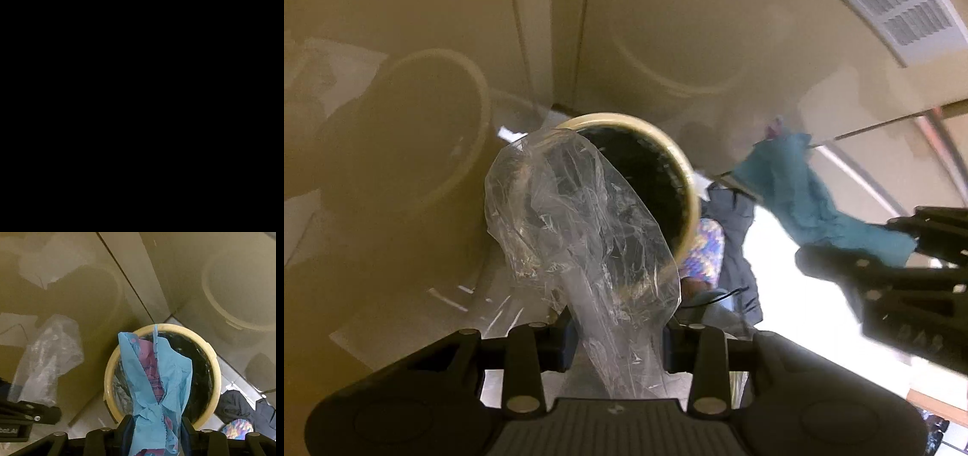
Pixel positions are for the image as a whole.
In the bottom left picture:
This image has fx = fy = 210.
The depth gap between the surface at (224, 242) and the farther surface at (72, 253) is 94 mm.
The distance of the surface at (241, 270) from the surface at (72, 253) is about 250 mm.
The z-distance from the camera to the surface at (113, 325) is 541 mm.
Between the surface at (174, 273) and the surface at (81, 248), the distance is 199 mm.
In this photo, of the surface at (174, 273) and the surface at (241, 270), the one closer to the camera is the surface at (241, 270).
